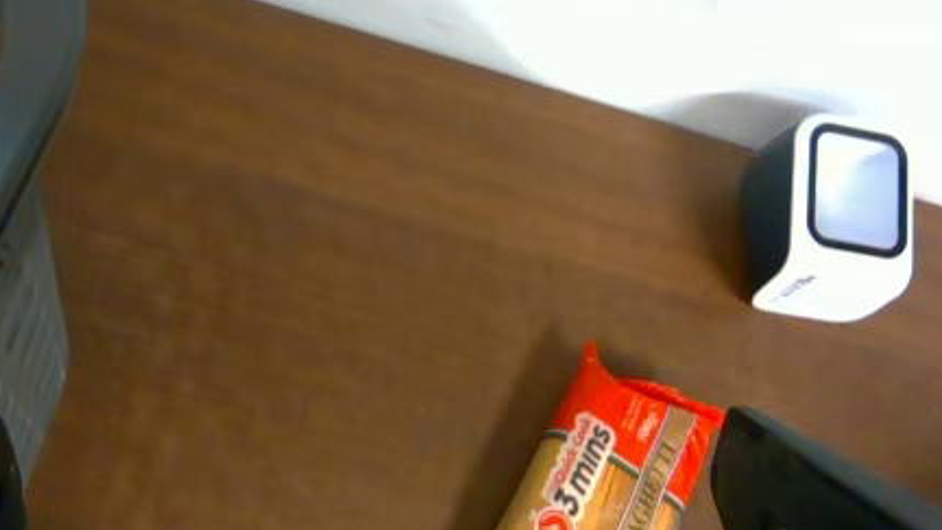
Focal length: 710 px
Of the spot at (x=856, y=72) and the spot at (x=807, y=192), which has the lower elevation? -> The spot at (x=807, y=192).
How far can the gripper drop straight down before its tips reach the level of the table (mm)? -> 328mm.
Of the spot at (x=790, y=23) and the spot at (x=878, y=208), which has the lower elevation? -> The spot at (x=878, y=208).
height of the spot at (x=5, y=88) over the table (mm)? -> 279mm.
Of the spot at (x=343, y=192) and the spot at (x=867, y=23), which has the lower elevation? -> The spot at (x=343, y=192).
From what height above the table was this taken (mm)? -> 427mm.
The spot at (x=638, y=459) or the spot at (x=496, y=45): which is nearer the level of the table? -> The spot at (x=496, y=45).
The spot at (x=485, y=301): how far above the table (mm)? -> 0mm.
